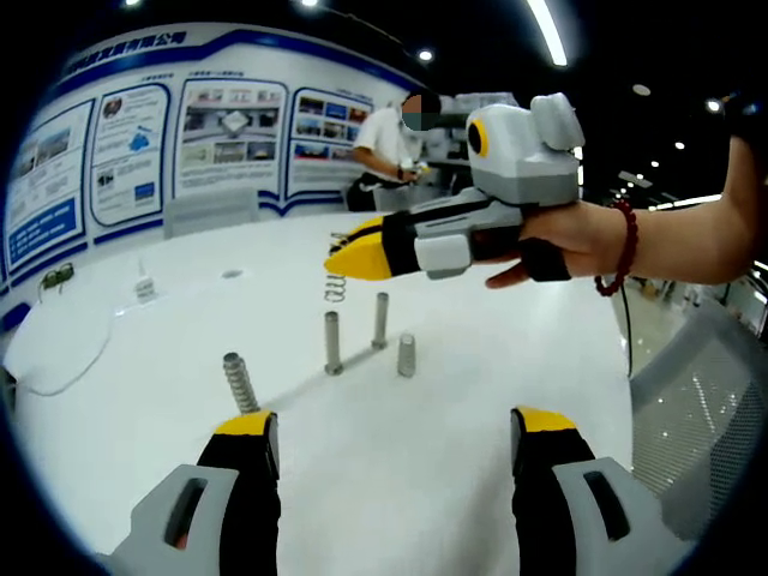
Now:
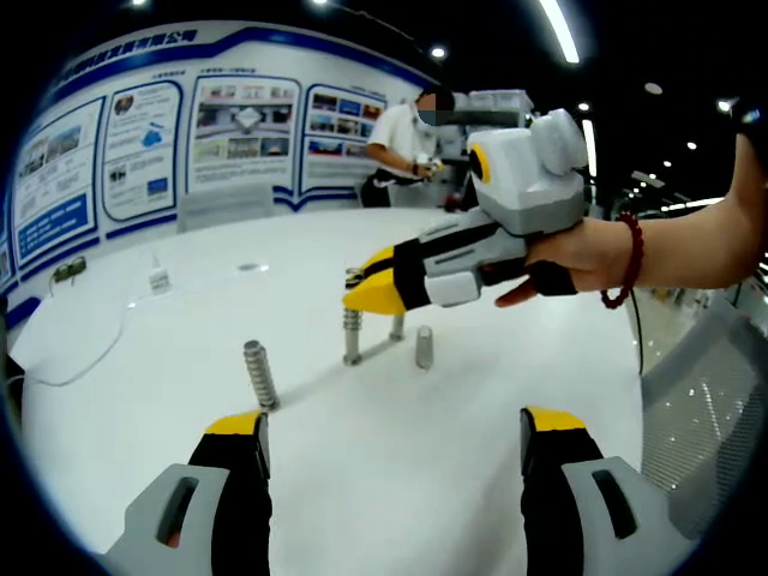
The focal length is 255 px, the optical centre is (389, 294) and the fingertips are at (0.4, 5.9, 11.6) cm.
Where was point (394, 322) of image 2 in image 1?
[376, 327]
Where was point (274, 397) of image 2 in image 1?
[256, 409]
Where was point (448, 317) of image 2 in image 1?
[431, 320]
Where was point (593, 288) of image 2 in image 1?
[587, 273]
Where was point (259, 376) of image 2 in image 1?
[240, 387]
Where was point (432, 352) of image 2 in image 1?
[414, 360]
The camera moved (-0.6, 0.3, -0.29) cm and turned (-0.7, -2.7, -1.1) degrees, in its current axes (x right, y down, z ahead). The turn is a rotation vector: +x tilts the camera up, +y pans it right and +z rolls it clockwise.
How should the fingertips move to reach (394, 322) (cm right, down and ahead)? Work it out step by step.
Same point in image 1: (376, 327)
Lens distortion: small
With the camera's turn undone = (376, 327) rotated by (0.7, 2.7, 1.1) degrees = (387, 324)
Parallax in x = 387 - 394 = -7 px, too small to triangulate
Depth ~ 25.6 cm
Right of the camera = (x - centre x) * depth / focal length = (394 - 389) * 25.6 / 255 = 0.5 cm
Down from the camera = (y - centre y) * depth / focal length = (322 - 294) * 25.6 / 255 = 2.8 cm
From the fingertips = (right, down, depth) - fingertips = (0.5, 2.8, 25.6) - (0.4, 5.9, 11.6) = (0.1, -3.1, 14.0) cm
Between the fingers? no
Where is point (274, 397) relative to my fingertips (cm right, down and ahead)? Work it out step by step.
Same point in image 1: (256, 409)
Lens distortion: too large to triangulate
Depth ~ 16.4 cm
Right of the camera ~ -8.6 cm
Down from the camera ~ 7.7 cm
From the fingertips = (right, down, depth) - fingertips = (-8.6, 7.7, 16.4) - (0.4, 5.9, 11.6) = (-9.0, 1.8, 4.8) cm
Between the fingers? no
